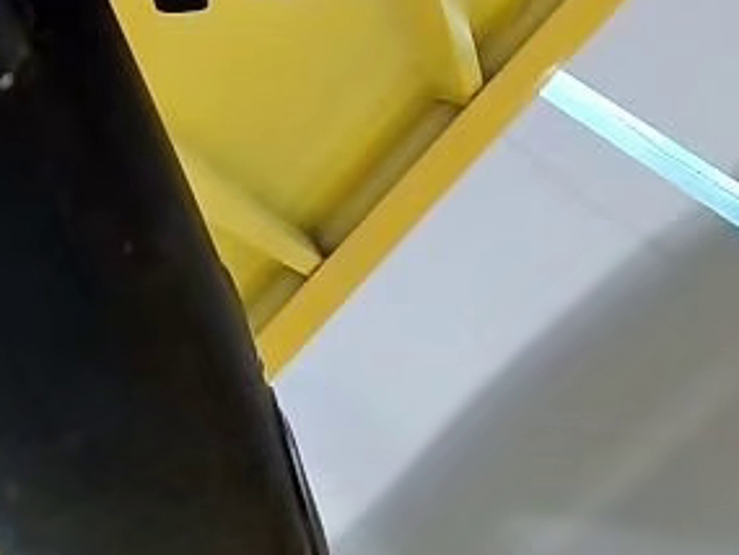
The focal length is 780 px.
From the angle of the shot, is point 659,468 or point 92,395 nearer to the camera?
point 92,395

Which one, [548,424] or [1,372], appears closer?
[1,372]

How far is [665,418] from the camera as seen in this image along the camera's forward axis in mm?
710

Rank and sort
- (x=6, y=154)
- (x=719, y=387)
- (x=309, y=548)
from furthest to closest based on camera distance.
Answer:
(x=719, y=387) > (x=309, y=548) > (x=6, y=154)

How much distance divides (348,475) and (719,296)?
0.341 meters

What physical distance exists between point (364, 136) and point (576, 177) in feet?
1.279

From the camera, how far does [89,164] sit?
0.056m

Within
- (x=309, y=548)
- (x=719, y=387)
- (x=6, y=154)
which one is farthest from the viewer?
(x=719, y=387)

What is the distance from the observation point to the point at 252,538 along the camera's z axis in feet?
0.263

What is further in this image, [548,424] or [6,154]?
[548,424]

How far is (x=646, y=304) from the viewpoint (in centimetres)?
71.9

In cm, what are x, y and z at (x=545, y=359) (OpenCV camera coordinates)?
(14.3, 6.7, 72.9)

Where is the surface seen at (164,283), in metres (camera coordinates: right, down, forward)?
(-0.017, 0.001, 0.063)

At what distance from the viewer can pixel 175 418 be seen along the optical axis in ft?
0.223

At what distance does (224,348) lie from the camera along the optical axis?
0.226 feet

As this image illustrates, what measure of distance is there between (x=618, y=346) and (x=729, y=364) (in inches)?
3.08

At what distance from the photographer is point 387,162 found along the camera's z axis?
41.7 cm

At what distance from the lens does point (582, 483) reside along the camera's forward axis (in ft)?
2.347

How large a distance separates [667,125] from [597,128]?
0.053m

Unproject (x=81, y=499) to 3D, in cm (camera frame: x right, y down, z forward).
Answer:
(-2.6, 2.0, 6.9)

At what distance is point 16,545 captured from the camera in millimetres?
72

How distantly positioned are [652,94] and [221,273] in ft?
2.383

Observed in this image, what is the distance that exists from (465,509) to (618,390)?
0.531ft
